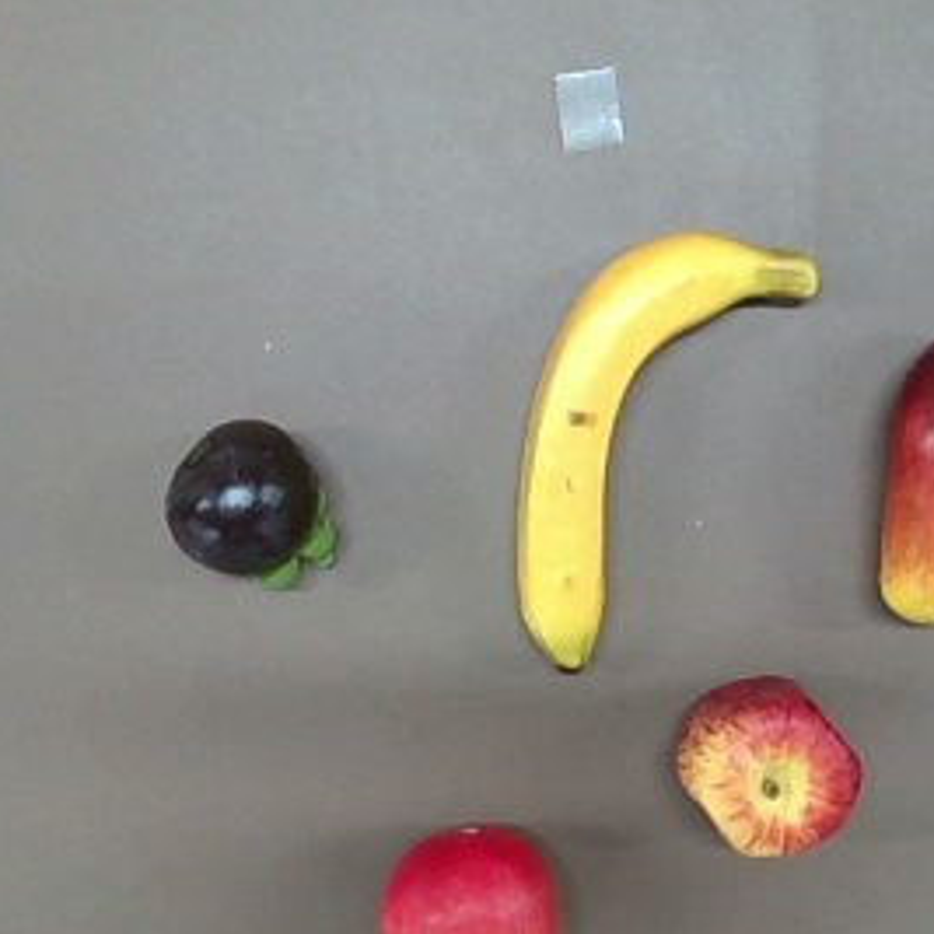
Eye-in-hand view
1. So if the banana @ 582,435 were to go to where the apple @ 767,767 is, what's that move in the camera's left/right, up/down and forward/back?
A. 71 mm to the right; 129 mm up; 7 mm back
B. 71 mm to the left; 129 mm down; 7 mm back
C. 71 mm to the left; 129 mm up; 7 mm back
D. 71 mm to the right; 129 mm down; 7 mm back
D.
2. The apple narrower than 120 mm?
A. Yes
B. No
A.
